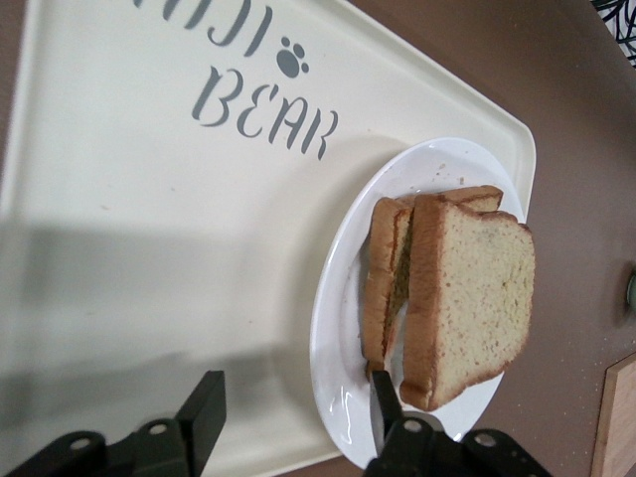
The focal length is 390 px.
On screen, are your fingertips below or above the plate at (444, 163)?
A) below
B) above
A
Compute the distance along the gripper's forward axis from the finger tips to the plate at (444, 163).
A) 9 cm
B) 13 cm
A
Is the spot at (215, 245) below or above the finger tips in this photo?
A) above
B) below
A
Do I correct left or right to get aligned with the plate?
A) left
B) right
B
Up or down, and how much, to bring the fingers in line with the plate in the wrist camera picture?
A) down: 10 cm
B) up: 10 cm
B
